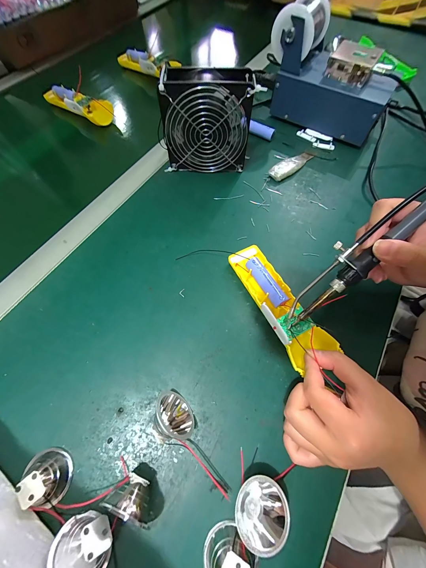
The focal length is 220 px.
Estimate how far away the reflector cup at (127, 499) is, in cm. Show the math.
Opposite edges: (102, 501), (145, 526)
Actual size ≈ 4.2 cm
Size in pixels = √((145 − 102)² + (526 − 501)²) = 50 px
Depth = focal length × actual size / size in pixels = 220 × 4.2 / 50 = 18.5 cm
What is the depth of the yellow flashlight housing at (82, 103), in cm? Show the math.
Opposite edges: (48, 90), (113, 120)
Actual size ≈ 14.1 cm
Size in pixels = √((113 − 48)² + (120 − 90)²) = 72 px
Depth = focal length × actual size / size in pixels = 220 × 14.1 / 72 = 43.1 cm
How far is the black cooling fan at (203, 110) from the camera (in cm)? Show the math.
Opposite edges: (209, 67), (209, 173)
Actual size ≈ 15.4 cm
Size in pixels = 173 − 67 = 106 px
Depth = focal length × actual size / size in pixels = 220 × 15.4 / 106 = 32.0 cm
